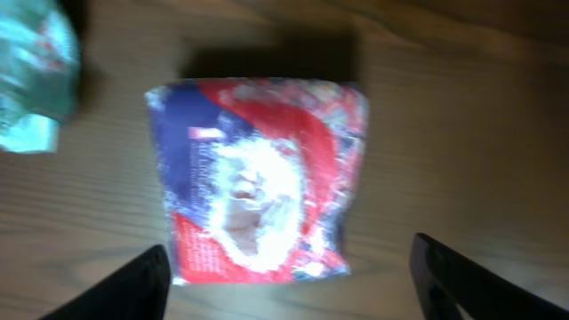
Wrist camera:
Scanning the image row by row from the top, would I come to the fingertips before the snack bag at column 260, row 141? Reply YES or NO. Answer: NO
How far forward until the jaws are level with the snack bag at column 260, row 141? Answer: roughly 72mm
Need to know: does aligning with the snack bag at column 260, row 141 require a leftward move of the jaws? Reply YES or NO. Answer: YES
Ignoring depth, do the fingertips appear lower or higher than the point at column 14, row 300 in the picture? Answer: higher
